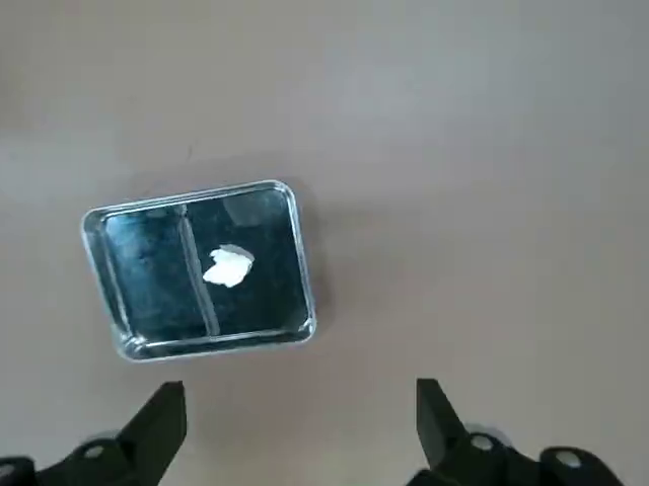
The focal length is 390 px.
Would a 32 in advance of the TCP along its approach vector fall short of the metal tray at (x=149, y=247)? True or false?

False

Tell me which way, left or right, the TCP should go for the metal tray at (x=149, y=247).

Left

In the gripper's own coordinates, how far up or down is the metal tray at (x=149, y=247) from its approach axis in inches?

Up: 0.5 in

